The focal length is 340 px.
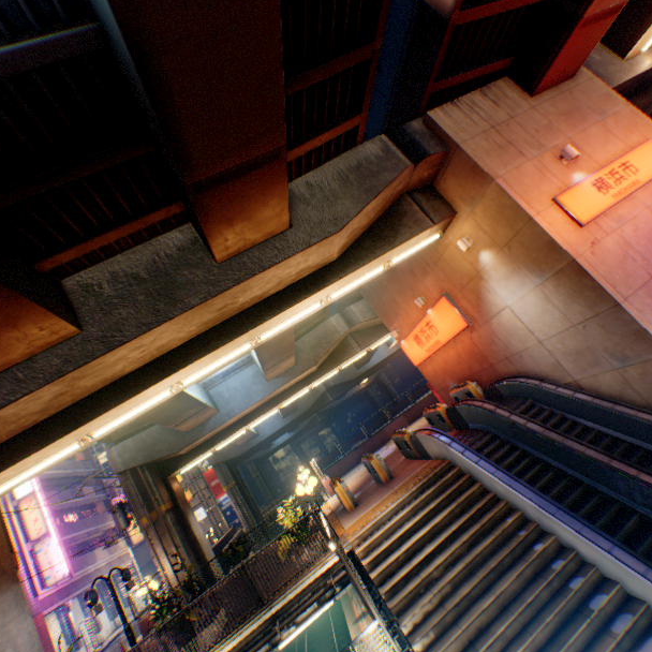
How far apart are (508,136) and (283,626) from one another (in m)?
16.3

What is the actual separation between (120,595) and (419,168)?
48.5m

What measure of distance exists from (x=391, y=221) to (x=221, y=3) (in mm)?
7670

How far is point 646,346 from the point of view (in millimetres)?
8401

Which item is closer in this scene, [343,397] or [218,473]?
[218,473]

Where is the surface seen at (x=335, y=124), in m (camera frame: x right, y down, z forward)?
(0.25, -5.47, 9.26)

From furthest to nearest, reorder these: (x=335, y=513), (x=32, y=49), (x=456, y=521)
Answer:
(x=335, y=513)
(x=456, y=521)
(x=32, y=49)

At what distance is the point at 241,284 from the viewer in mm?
8356

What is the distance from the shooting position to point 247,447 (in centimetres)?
4053

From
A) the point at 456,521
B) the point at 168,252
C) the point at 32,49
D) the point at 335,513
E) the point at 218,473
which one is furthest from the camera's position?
the point at 218,473

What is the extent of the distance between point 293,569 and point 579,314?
11.6 m

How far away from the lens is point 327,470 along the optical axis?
24.9 m

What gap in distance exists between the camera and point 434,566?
8453mm

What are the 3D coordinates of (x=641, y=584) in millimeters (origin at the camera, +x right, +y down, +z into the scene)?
(5721, 4682, 6246)

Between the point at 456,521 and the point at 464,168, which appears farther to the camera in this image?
the point at 464,168

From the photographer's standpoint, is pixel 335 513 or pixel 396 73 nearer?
pixel 396 73

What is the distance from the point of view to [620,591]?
6.73m

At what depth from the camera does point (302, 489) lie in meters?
10.9

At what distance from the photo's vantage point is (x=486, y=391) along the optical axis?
14445mm

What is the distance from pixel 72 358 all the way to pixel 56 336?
0.59 metres

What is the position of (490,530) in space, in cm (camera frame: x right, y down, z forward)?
(418, 518, 876)

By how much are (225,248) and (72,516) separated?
4266 centimetres

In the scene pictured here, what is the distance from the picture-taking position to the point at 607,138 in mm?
10526
